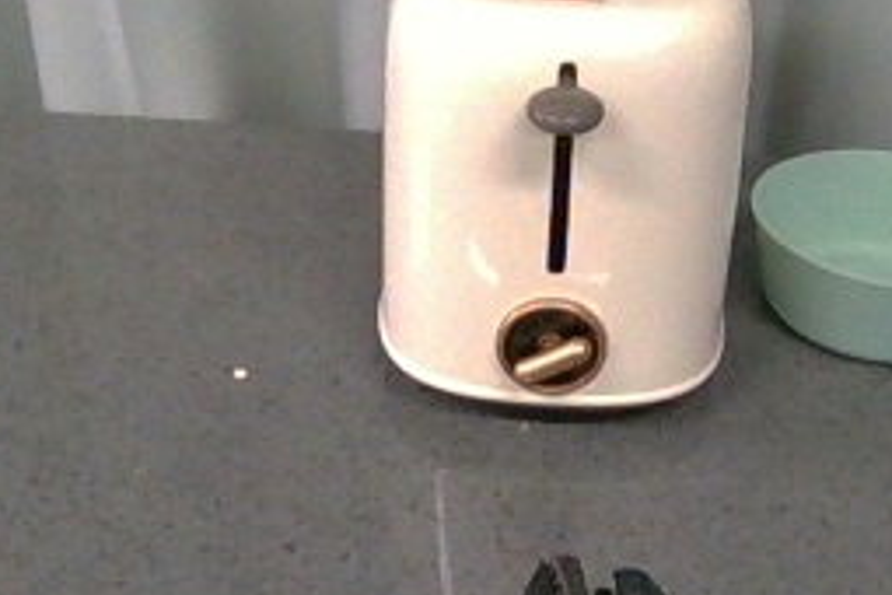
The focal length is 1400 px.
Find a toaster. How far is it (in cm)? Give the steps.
Location: (564, 141)
Opposite edges: (387, 125), (744, 135)
Span in the image = sqrt((744 - 387)^2 + (135 - 125)^2) = 357 px
Actual span: about 12.2 cm
Distance from the camera = focal length * actual span / span in the image = 1400 * 12.2 / 357 = 47.8 cm
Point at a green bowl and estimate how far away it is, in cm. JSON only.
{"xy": [872, 292], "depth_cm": 53.9}
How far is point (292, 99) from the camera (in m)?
0.774
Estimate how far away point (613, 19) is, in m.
0.452
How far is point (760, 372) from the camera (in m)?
0.567
